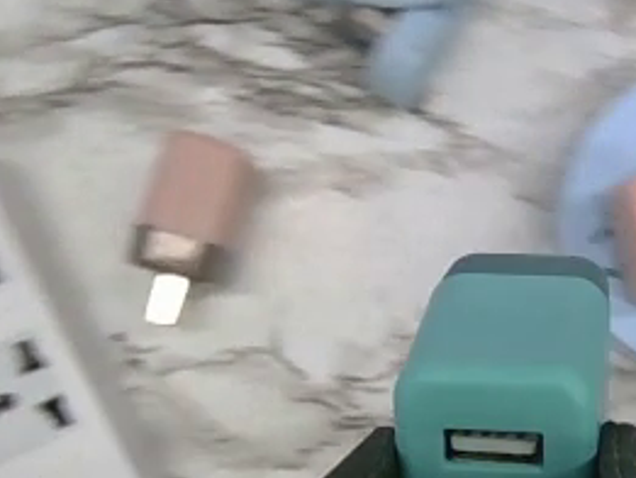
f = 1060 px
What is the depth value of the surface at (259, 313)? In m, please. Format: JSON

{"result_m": 0.382}

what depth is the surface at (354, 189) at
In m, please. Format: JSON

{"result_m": 0.383}

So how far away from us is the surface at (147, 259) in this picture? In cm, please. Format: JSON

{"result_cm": 34.5}

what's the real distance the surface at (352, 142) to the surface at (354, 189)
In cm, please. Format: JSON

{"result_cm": 1.6}

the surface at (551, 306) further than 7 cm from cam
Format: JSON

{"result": true}

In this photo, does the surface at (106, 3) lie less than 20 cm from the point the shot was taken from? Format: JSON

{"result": false}

